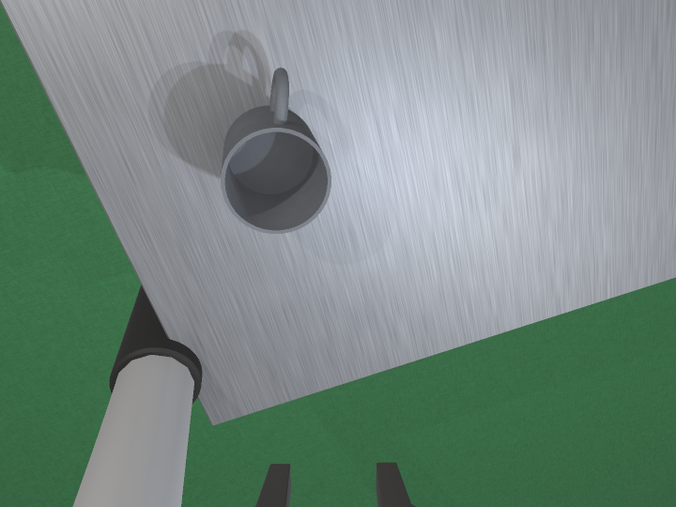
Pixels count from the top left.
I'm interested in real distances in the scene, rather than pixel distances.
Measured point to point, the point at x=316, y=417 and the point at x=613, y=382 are 0.94 m apart.
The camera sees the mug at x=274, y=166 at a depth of 0.48 m.
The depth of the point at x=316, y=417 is 1.51 m.
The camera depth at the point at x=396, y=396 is 1.52 m.
